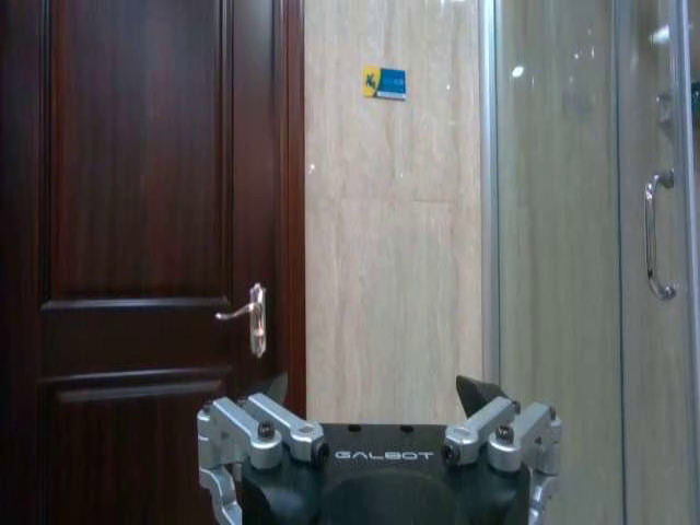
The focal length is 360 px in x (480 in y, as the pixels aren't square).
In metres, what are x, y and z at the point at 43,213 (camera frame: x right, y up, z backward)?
(-0.762, 0.094, -0.867)

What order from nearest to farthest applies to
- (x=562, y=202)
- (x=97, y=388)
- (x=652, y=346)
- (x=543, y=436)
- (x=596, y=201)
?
(x=543, y=436) < (x=652, y=346) < (x=596, y=201) < (x=562, y=202) < (x=97, y=388)

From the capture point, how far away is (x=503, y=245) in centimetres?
96.3

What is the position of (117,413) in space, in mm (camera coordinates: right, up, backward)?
(-598, -282, -892)

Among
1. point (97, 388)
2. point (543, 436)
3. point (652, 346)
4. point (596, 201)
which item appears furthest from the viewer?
point (97, 388)

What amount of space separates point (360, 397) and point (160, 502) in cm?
55.3

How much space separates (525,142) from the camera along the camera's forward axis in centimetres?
91.4

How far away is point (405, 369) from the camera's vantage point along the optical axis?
948mm

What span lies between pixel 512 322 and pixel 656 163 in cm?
41.3

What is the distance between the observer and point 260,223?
3.198ft

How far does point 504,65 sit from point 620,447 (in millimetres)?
760

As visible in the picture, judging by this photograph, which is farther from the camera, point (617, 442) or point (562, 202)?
point (562, 202)

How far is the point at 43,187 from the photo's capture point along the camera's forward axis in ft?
2.85

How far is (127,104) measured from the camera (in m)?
0.92

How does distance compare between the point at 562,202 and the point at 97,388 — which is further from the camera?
the point at 97,388

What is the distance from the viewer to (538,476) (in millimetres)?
148

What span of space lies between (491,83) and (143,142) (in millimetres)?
950

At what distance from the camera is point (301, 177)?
894 mm

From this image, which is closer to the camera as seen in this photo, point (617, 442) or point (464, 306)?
point (617, 442)

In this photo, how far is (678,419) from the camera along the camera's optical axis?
1.870ft

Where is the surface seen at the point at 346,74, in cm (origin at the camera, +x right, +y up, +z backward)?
(-2.3, 37.7, -94.2)

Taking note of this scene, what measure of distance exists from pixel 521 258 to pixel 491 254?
0.09 meters

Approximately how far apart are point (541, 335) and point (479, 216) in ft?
0.99
